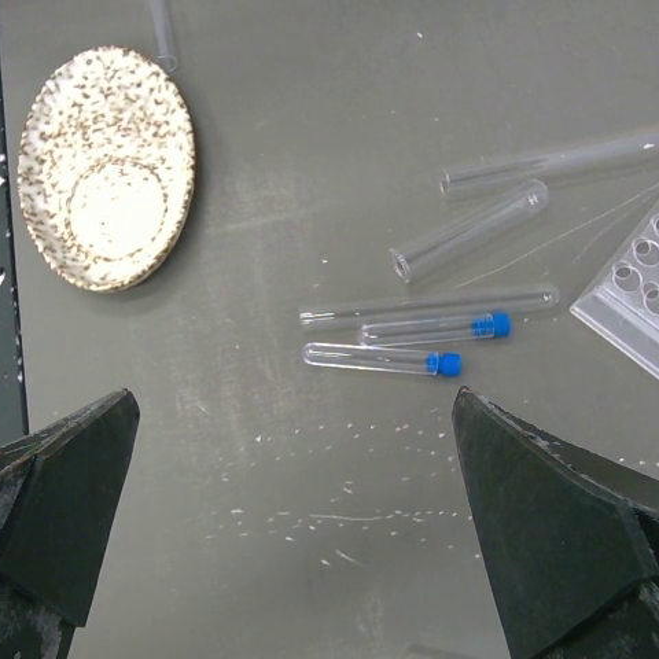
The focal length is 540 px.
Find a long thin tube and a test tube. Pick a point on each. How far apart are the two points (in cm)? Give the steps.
Long thin tube: pixel (522, 298), depth ≈ 31.2 cm
Test tube: pixel (437, 247), depth ≈ 32.2 cm
Difference across the image ≈ 5.7 cm
Depth difference = 32.2 - 31.2 = 1.0 cm
Straight-line distance = √(difference across the image² + depth difference²) = √(5.7² + 1.0²) = 5.8 cm
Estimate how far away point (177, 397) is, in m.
0.31
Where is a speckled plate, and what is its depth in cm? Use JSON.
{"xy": [107, 140], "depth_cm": 34.5}
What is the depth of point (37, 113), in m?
0.35
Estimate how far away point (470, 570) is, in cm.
28.4
